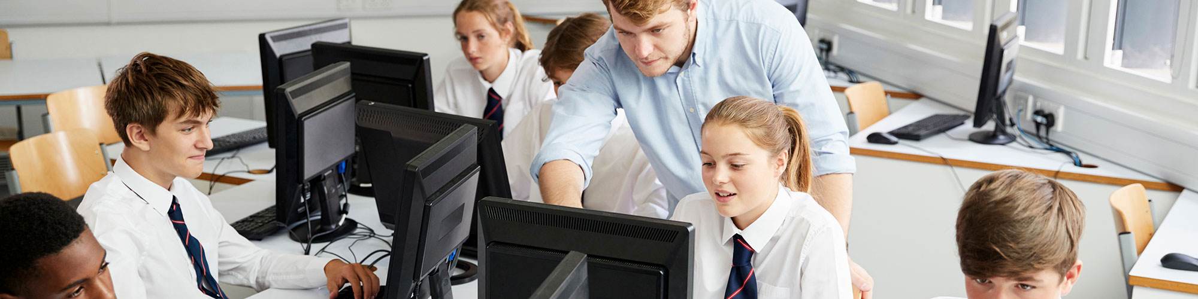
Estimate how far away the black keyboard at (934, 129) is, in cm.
333.4
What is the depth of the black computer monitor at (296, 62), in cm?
256.4
